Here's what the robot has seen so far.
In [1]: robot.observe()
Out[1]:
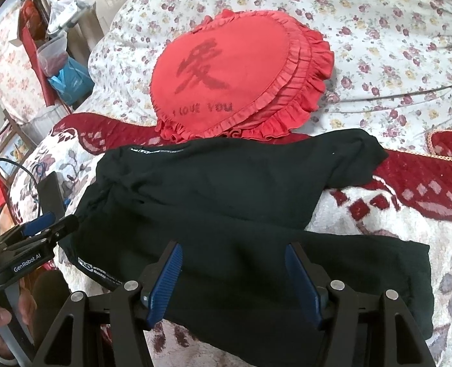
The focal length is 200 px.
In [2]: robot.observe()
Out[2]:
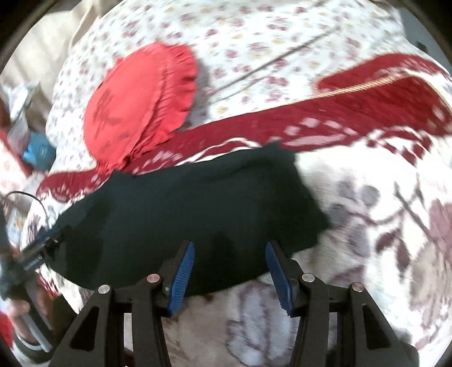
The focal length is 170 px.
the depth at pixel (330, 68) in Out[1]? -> 28.5 cm
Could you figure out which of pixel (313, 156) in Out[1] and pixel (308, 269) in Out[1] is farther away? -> pixel (313, 156) in Out[1]
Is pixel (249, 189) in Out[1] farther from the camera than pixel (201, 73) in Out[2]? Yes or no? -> no
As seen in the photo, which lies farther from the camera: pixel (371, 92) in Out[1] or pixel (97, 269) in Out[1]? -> pixel (371, 92) in Out[1]
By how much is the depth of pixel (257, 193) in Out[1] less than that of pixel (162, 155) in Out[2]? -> 8.3 cm
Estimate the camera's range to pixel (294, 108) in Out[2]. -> 24.2 cm
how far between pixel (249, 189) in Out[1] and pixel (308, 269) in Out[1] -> 14.4 cm
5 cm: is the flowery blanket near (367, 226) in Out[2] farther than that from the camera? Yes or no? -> yes
